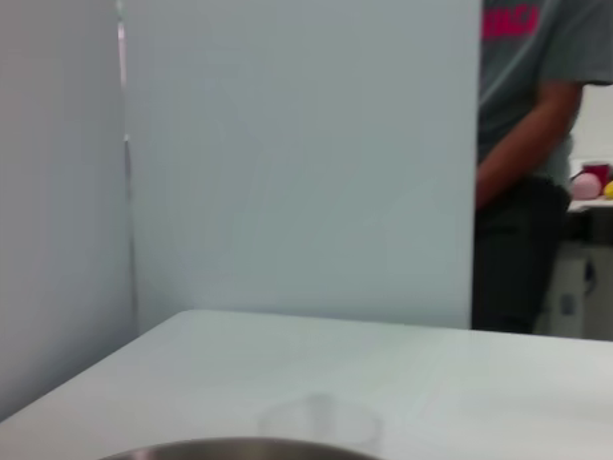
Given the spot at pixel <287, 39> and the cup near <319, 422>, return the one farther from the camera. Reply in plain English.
That would be the spot at pixel <287, 39>.

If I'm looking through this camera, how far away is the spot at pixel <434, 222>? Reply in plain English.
The spot at pixel <434, 222> sits about 34.1 inches away.

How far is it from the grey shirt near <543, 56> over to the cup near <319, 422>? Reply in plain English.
Roughly 39.8 inches in a straight line.

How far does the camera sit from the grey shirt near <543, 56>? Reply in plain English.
Close to 53.9 inches.

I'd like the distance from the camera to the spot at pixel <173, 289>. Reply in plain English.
It's 37.3 inches away.

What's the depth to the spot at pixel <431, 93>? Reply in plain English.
I'd say 32.9 inches.

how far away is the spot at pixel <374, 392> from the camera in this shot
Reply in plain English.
Maybe 27.6 inches.

